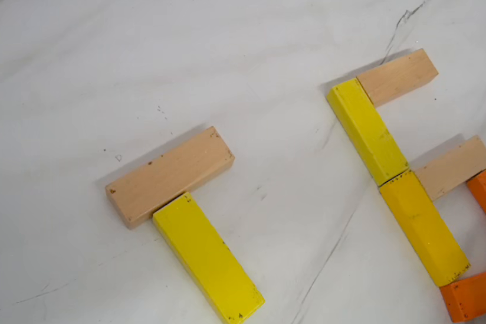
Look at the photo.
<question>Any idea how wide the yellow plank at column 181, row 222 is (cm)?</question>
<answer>3.0 centimeters, roughly.</answer>
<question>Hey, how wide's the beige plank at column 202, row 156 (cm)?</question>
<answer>roughly 2.9 centimeters</answer>
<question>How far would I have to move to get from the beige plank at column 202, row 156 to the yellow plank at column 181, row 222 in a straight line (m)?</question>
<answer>It's about 0.049 meters.</answer>
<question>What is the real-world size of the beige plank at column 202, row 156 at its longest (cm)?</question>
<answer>Around 8.8 centimeters long.</answer>
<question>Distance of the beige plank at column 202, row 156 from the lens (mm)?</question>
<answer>286 millimeters or so.</answer>
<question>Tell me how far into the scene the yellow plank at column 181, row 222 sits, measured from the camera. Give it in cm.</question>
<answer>Its depth is about 26.9 centimeters.</answer>
